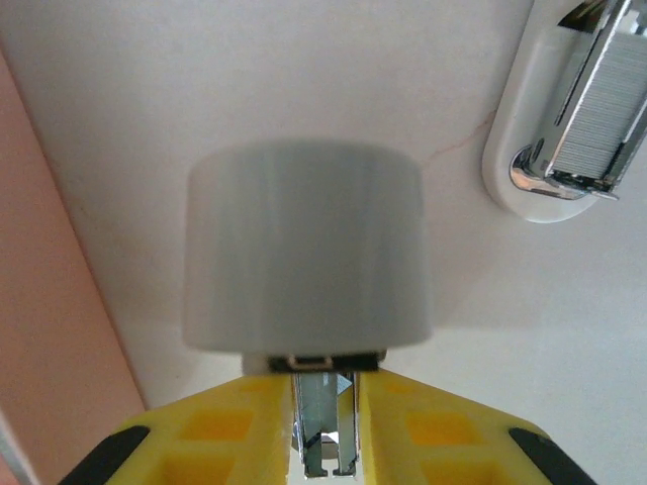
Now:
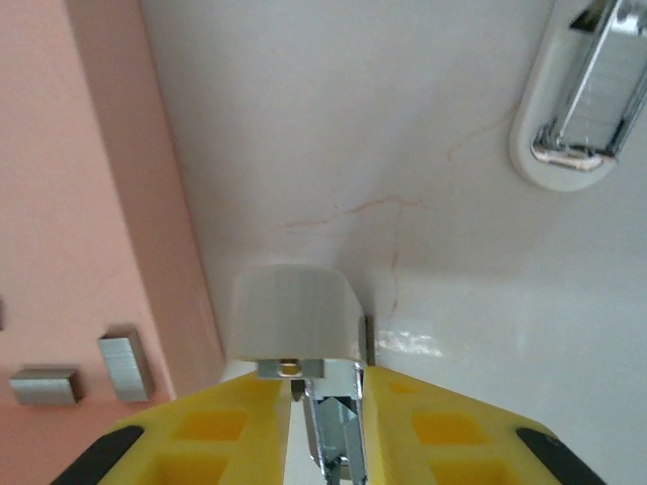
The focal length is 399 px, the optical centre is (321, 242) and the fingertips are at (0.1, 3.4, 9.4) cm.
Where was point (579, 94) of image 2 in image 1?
[575, 113]
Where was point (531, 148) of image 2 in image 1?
[510, 172]
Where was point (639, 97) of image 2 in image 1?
[642, 116]
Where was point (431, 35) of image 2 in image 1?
[384, 27]
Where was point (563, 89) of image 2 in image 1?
[550, 103]
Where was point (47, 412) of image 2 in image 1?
out of view
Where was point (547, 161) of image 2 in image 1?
[529, 188]
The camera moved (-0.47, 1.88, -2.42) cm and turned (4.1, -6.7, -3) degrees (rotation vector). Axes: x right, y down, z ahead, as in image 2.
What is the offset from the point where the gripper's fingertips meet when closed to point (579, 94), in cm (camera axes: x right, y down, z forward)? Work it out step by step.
In image 1: (575, 113)
Lens distortion: small
Without the rotation = (575, 113) rotated by (-4.1, 6.7, 3) degrees = (646, 150)
Disparity in x = 646 - 579 = 67 px
Pixels from centre = 646 - 321 = 325 px
Depth = (focal length * move right - pixels from centre * move ahead) / disparity = (399 * (-0.47) - 325 * (-2.42)) / 67 = (-187.53 - (-786.5)) / 67 = 598.97 / 67 = 8.9 cm
Right of the camera ≈ 5.9 cm
Down from the camera ≈ -3.4 cm
From the fingertips = (right, down, depth) - fingertips = (5.9, -3.4, 8.9) - (0.1, 3.4, 9.4) = (5.8, -6.8, -0.5) cm
Is that point where the fingertips would close? no
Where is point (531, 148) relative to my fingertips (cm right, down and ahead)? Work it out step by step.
In image 1: (510, 172)
Lens distortion: small
Without the rotation = (510, 172) rotated by (-4.1, 6.7, 3) degrees = (572, 209)
Disparity in y = 209 - 148 = 61 px
Pixels from centre = 209 - 242 = -33 px
Depth = (focal length * move down - pixels from centre * move ahead) / disparity = (399 * 1.88 - (-33) * (-2.42)) / 61 = (750.12 - 79.86) / 61 = 670.26 / 61 = 11.0 cm
Right of the camera = (x - centre x) * depth / focal length = (531 - 321) * 11.0 / 399 = 5.8 cm
Down from the camera = (y - centre y) * depth / focal length = (148 - 242) * 11.0 / 399 = -2.6 cm
From the fingertips = (right, down, depth) - fingertips = (5.8, -2.6, 11.0) - (0.1, 3.4, 9.4) = (5.7, -6.0, 1.6) cm
Is that point where the fingertips would close? no
